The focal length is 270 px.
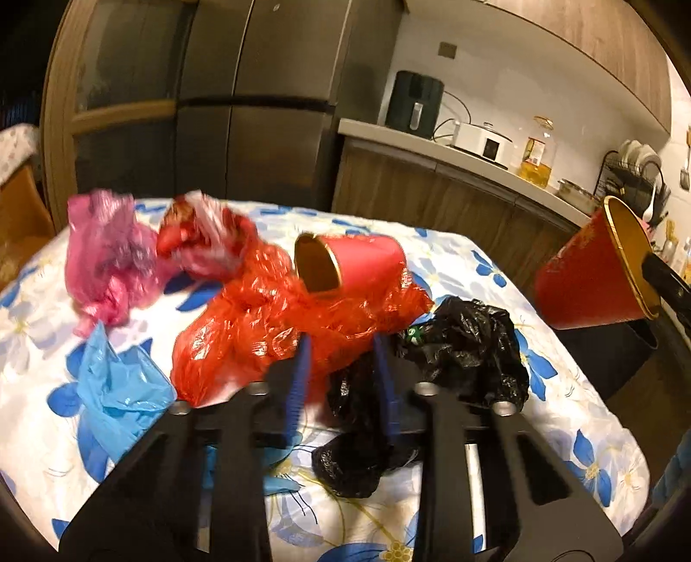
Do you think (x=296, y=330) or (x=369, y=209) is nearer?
(x=296, y=330)

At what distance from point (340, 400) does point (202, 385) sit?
0.235 feet

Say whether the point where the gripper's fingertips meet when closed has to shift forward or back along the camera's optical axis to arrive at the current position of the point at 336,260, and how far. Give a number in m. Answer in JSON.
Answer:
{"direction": "forward", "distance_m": 0.057}

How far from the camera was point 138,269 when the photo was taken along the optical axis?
0.531 ft

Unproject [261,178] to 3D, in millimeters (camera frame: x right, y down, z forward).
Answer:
(-276, -329, 825)

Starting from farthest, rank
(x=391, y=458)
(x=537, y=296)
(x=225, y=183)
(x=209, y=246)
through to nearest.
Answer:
(x=225, y=183) → (x=209, y=246) → (x=537, y=296) → (x=391, y=458)

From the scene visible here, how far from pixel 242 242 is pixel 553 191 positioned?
4.978 feet

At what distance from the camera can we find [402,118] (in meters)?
0.93

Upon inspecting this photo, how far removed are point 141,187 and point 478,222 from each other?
136.4cm

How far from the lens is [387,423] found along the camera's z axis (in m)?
0.07

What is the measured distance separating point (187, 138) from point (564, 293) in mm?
1197

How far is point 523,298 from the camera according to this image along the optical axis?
13.73 inches

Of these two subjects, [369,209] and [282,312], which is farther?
[369,209]

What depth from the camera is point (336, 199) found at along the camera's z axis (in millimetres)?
920

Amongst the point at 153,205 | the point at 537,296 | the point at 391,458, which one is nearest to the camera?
the point at 391,458

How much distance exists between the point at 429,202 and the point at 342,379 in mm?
804

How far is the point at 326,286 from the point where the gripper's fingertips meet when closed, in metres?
0.10

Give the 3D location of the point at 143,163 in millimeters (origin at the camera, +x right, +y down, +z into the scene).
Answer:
(-857, -482, 812)

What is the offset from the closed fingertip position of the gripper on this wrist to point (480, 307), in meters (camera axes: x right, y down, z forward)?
(0.107, -0.010, 0.053)

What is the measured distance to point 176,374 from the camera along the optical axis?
0.11 m

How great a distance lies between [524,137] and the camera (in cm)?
96.6

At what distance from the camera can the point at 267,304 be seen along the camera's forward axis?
0.14m

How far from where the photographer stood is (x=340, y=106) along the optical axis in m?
0.72

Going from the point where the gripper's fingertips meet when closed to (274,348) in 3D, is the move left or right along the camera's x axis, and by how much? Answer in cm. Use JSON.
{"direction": "left", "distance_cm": 3.1}

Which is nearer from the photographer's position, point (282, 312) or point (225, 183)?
point (282, 312)

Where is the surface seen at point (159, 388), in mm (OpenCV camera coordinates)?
(-93, 57, 101)
